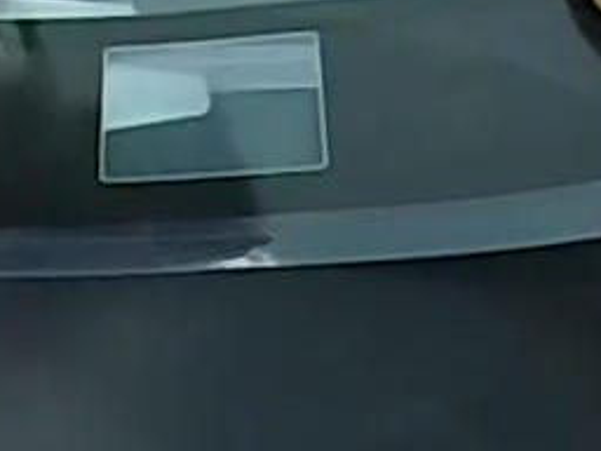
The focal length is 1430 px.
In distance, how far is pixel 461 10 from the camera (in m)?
0.444

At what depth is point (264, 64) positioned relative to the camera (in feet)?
1.459

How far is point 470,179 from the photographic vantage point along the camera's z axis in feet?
1.357

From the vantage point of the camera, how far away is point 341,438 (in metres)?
0.397

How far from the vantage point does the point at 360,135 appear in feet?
1.398

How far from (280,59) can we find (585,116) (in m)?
0.093

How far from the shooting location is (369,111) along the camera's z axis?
0.430 m

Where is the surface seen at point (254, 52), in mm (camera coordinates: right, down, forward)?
(-14, -54, 448)

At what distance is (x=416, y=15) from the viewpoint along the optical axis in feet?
1.467

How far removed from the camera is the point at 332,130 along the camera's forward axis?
42.9 centimetres

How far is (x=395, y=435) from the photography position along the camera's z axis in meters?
0.397

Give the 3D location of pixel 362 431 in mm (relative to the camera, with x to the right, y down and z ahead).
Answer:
(17, 56, 398)

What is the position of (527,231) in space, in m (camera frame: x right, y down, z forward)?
(0.062, 0.001, 0.407)
